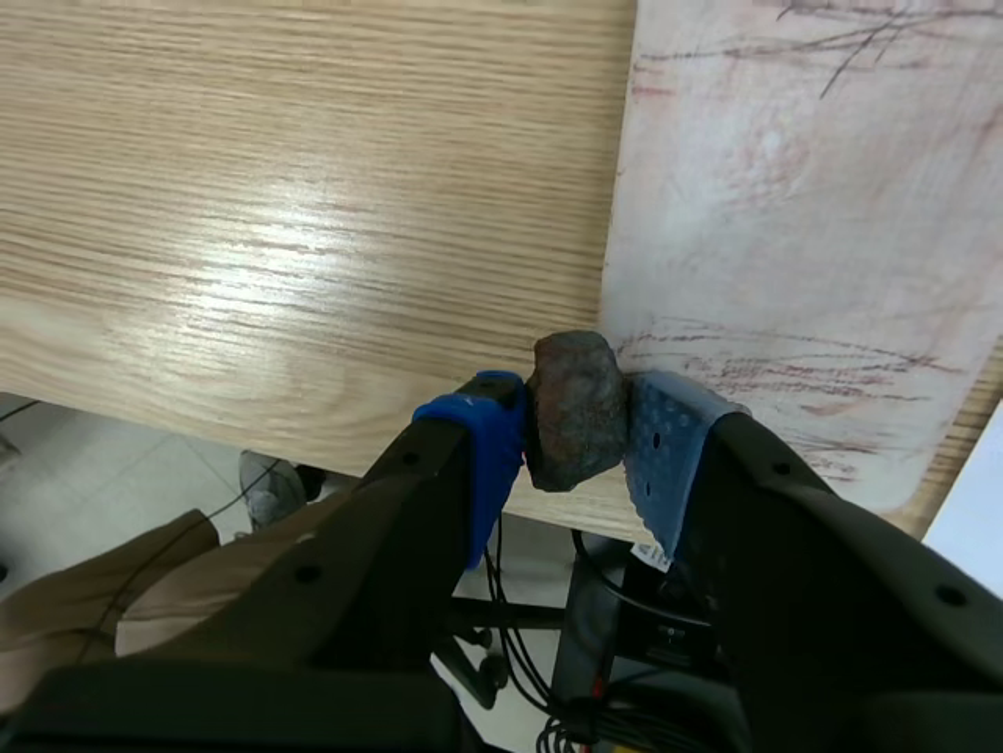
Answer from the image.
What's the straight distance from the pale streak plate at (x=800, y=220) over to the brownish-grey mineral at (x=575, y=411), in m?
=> 0.058
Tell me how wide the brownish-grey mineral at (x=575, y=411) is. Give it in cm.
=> 2.3
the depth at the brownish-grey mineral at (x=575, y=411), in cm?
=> 13.6
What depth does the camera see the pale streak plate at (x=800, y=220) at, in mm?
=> 102
